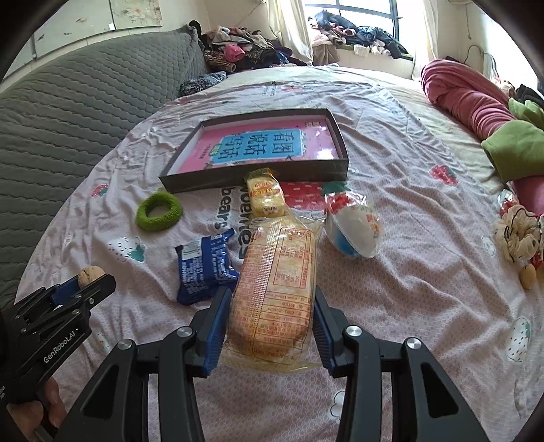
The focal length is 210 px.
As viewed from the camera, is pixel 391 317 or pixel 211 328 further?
pixel 391 317

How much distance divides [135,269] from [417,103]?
929 millimetres

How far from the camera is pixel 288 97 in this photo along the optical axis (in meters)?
0.50

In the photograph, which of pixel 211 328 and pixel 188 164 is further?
pixel 188 164

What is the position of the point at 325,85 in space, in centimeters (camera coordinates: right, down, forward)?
(19.5, -53.7, 57.3)

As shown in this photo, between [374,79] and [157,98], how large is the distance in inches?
41.49

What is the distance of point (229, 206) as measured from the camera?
0.26m

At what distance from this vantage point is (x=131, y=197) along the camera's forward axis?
317 millimetres

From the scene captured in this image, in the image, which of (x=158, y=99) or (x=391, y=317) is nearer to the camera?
(x=391, y=317)

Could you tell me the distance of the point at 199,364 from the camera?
0.199ft

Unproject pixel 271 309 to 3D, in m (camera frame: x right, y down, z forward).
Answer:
(0.001, 0.031, 0.089)

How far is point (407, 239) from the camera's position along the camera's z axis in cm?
18.9

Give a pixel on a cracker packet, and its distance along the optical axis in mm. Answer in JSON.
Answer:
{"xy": [277, 289], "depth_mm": 94}

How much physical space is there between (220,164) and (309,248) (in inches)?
10.44

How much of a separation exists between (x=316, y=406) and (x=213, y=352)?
4.20 inches

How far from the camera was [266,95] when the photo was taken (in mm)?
554

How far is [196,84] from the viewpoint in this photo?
0.85m

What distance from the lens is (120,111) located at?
0.52 metres

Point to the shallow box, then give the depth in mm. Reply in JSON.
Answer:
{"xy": [339, 166], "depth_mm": 258}
